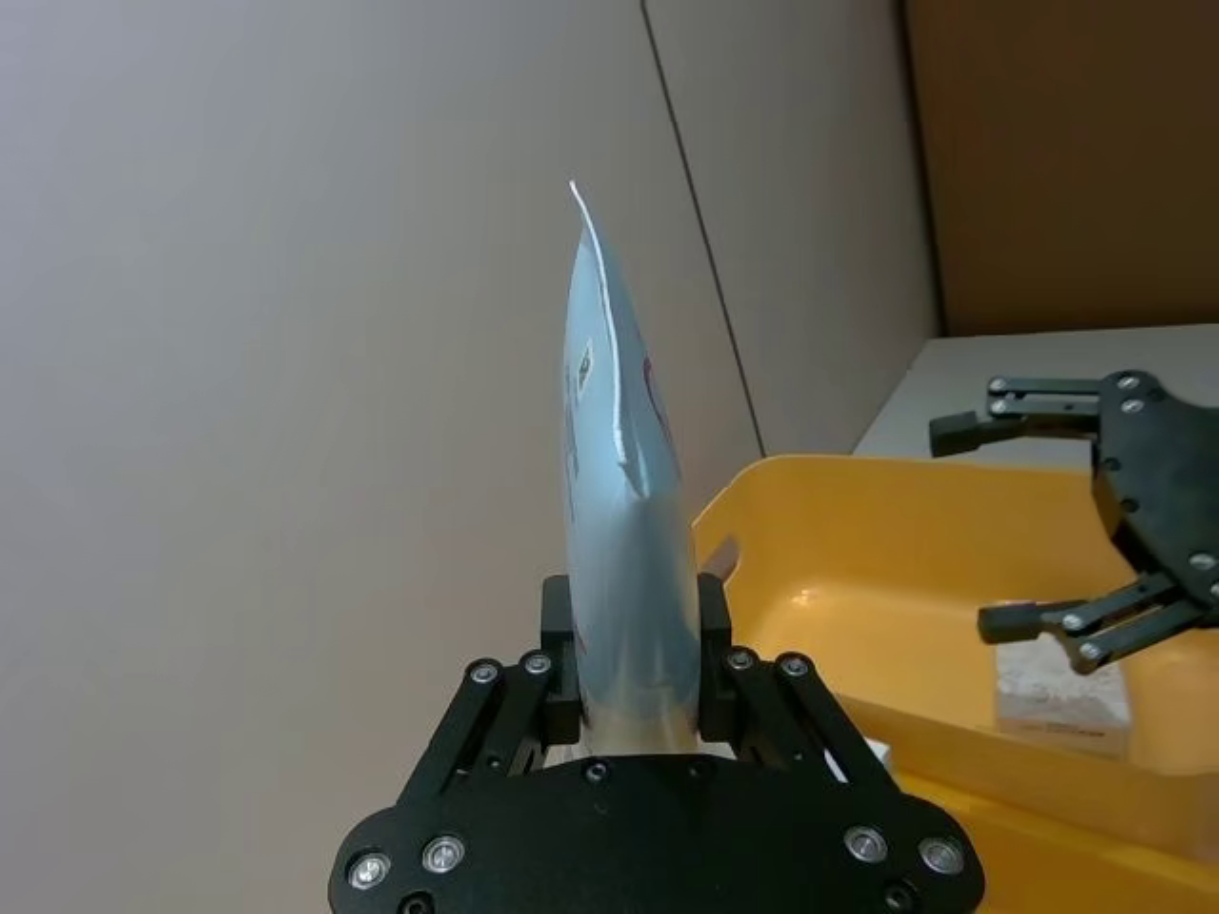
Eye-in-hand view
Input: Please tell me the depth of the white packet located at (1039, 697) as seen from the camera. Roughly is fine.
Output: 41 centimeters
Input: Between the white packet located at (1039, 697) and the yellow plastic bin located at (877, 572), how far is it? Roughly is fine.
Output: 16 centimeters
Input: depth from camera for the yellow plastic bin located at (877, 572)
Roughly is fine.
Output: 56 centimeters
